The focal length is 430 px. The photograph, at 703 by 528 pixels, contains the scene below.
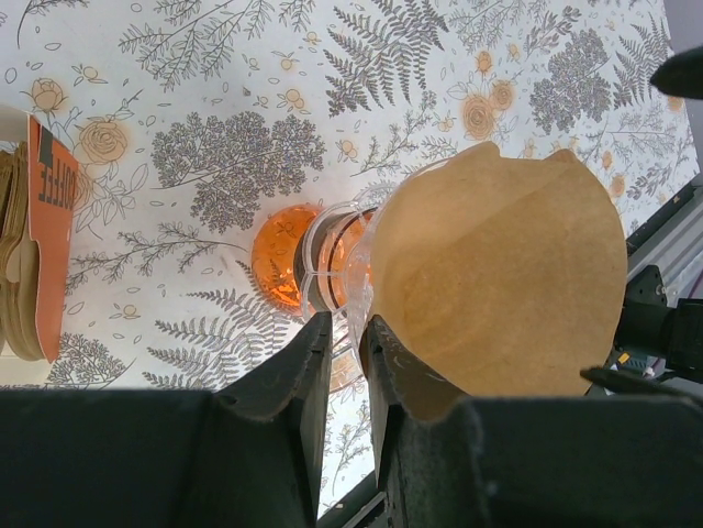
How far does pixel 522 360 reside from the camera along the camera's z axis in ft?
0.581

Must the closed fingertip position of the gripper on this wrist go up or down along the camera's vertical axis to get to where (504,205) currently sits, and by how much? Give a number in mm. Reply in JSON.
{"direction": "up", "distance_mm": 45}

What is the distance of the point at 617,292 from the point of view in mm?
166

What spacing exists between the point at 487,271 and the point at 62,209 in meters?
0.228

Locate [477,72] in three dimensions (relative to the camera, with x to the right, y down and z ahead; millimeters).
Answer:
(124, -196, 426)

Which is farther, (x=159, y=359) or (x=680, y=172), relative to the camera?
(x=680, y=172)

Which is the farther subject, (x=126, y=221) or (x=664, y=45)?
(x=664, y=45)

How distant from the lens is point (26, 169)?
17.1 cm

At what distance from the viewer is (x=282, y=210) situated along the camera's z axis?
338 millimetres

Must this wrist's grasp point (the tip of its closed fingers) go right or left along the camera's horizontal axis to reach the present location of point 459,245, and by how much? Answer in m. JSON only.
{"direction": "right", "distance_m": 0.048}

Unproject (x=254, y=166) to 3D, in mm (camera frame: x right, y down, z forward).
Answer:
(-76, -78, 331)

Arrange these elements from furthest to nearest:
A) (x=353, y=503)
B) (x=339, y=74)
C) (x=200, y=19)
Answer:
(x=353, y=503) → (x=339, y=74) → (x=200, y=19)

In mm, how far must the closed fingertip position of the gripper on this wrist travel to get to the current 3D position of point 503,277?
77

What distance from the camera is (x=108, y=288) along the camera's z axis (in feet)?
0.953

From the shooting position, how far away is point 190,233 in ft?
1.026

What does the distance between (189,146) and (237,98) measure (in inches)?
2.08

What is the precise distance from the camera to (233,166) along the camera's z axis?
323 millimetres

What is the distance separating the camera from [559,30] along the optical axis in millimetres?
475

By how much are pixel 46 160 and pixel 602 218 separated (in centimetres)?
24.0

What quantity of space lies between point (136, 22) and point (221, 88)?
2.60 inches

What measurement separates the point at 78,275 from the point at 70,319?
0.030m

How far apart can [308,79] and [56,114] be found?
179 millimetres

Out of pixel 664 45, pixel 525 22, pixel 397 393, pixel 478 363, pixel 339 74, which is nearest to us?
pixel 397 393

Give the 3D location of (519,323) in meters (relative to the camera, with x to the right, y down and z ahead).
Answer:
(0.071, 0.024, 0.182)

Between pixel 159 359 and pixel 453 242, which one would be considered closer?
pixel 453 242

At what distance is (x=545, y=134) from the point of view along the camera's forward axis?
475 mm

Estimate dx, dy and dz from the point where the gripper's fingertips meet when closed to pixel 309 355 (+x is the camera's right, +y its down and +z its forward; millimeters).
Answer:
(-8, 1, -48)
